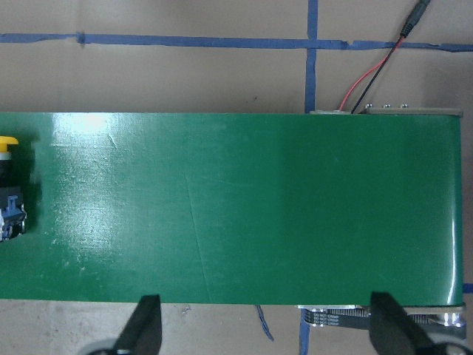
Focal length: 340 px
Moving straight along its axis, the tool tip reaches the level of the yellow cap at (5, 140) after 115mm.
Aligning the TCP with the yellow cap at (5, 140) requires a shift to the left.
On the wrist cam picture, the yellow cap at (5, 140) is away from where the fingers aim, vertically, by 76mm up.
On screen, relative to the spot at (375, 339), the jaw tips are higher.
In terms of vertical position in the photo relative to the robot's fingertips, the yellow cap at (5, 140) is further up.
